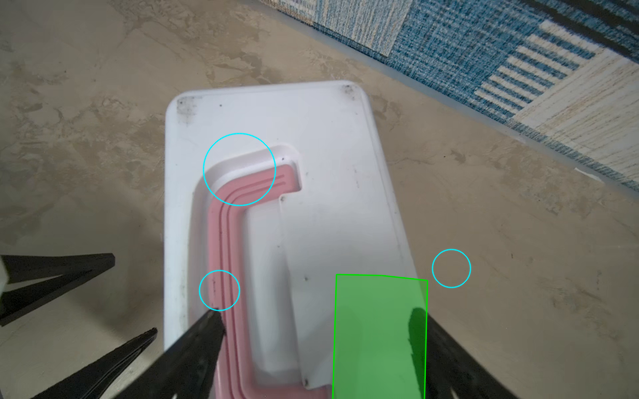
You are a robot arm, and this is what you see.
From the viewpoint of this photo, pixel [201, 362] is 3.1 in away.
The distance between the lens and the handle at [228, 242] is 4.9 in.
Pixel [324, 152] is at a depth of 5.7 in.
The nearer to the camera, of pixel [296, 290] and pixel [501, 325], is pixel [296, 290].
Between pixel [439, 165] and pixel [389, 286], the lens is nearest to pixel [389, 286].
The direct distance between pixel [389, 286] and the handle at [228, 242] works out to 3.6 in.
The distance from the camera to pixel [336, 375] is 4.4 in.
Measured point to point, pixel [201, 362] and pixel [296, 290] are 2.0 in apart.
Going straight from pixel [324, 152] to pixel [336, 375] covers 4.5 in.
